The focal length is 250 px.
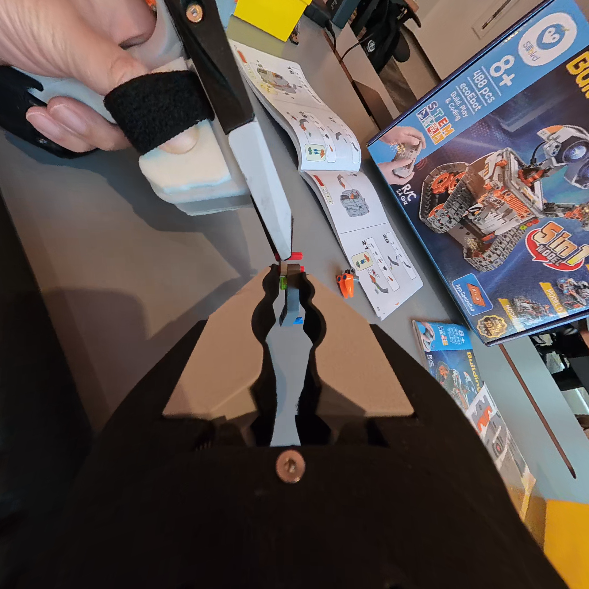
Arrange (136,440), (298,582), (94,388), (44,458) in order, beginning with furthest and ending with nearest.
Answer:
(94,388), (44,458), (136,440), (298,582)

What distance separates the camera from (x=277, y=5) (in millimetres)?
318

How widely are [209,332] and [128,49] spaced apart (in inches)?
5.63

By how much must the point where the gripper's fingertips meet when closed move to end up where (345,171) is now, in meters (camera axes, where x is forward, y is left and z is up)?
(0.174, -0.069, 0.150)

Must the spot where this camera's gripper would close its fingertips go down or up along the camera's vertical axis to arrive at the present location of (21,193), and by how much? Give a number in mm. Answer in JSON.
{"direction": "up", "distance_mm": 40}

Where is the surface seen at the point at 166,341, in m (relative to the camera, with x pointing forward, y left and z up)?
(0.143, 0.074, -0.027)

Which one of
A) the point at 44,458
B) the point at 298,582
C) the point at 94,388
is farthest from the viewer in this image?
the point at 94,388

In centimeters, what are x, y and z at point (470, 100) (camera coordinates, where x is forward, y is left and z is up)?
(29.1, -20.7, 22.8)

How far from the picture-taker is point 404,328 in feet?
0.921

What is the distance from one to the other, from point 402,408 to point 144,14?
195mm

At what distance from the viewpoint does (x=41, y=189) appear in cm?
13.5

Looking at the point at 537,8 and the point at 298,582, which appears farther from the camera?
the point at 537,8

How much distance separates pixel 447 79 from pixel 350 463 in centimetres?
42.0

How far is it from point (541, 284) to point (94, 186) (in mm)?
441

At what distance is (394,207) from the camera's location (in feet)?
1.234

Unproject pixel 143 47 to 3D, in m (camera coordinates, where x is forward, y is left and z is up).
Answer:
(0.115, 0.070, 0.114)

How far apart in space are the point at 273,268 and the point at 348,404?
0.276 feet

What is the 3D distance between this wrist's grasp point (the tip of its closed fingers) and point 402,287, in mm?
202

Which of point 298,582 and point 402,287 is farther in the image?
point 402,287

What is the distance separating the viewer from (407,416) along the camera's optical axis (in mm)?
63

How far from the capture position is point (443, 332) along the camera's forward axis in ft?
1.028

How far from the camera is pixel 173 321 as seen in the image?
0.149 metres

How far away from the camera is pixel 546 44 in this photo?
0.259 meters

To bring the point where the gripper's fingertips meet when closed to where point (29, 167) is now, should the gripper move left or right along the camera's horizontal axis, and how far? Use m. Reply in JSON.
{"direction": "left", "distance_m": 0.144}

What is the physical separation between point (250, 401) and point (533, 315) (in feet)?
1.250

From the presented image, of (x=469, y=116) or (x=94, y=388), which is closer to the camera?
(x=94, y=388)

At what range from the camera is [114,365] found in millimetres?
126
